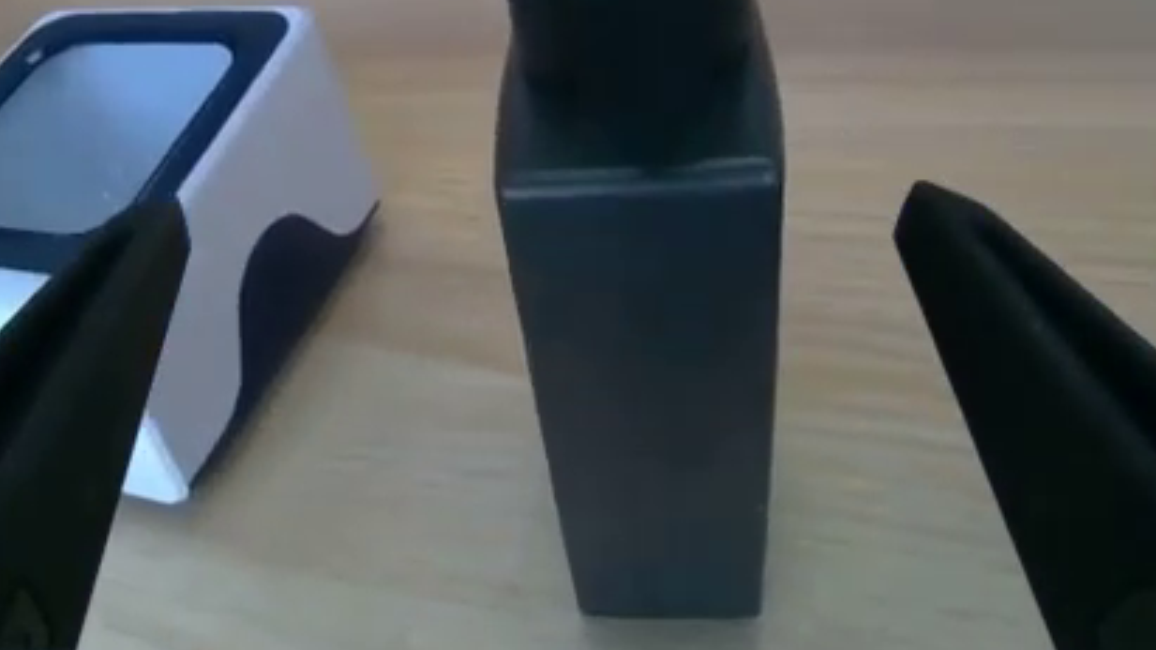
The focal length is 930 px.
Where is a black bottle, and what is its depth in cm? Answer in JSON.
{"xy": [637, 119], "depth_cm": 10.3}
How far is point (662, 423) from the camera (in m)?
0.126
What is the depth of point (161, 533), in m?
0.209
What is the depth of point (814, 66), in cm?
30.0
